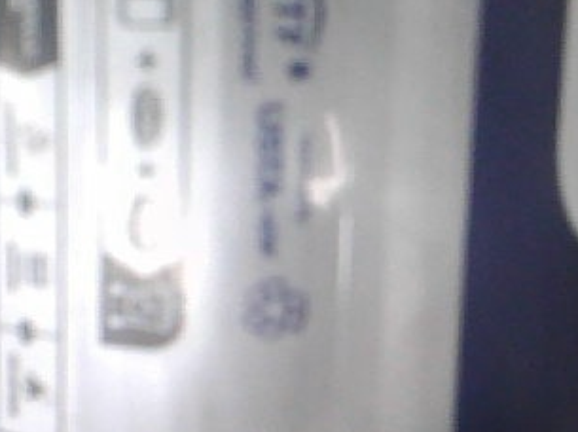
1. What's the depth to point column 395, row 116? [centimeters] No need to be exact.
Point column 395, row 116 sits about 6 cm away.
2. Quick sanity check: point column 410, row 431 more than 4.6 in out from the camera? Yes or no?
no
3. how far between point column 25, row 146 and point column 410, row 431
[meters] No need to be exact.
It comes to 0.03 m.
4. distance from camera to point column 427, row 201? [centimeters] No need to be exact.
Close to 6 cm.
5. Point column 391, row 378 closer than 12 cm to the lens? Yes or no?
yes
